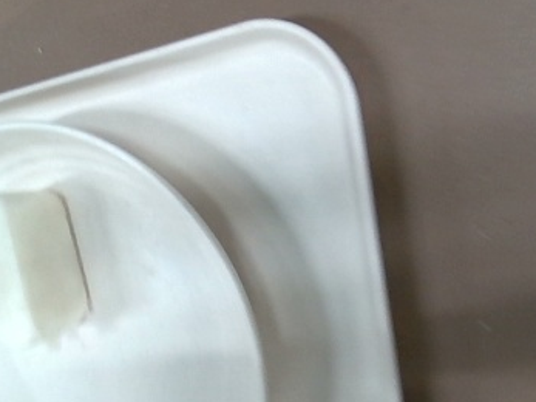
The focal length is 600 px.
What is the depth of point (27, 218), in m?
0.237
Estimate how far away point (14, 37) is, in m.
0.258
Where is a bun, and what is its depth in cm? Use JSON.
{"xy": [36, 271], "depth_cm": 23.6}
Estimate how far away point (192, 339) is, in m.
0.253
